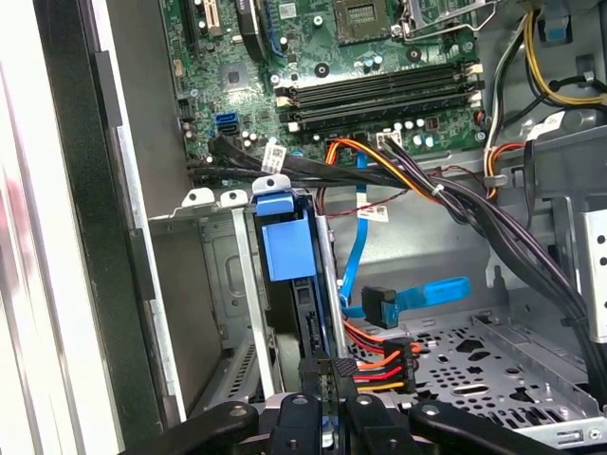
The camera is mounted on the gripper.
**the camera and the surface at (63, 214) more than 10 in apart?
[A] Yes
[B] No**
A

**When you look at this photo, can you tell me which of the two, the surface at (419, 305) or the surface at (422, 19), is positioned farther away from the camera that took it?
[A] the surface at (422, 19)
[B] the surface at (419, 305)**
A

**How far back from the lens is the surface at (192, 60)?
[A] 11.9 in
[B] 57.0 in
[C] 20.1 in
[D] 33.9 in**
A

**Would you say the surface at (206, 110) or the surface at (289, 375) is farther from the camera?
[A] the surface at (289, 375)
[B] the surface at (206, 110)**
B

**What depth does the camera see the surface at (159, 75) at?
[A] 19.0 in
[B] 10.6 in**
B

